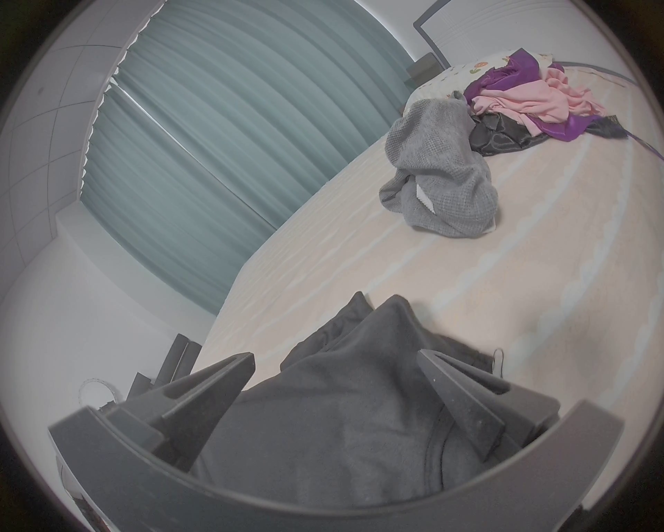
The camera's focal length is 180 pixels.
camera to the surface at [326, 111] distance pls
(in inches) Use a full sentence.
Looking through the camera, the surface at [326, 111] is about 39.5 in away.
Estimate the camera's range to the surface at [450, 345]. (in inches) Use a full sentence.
From the lens, the surface at [450, 345] is about 4.4 in away.
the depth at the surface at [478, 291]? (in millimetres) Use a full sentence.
The surface at [478, 291] is at a depth of 129 mm.
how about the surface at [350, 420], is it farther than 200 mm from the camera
no
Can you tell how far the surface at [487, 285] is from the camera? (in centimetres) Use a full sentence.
Looking through the camera, the surface at [487, 285] is about 12.5 cm away.
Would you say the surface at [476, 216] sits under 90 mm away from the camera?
no
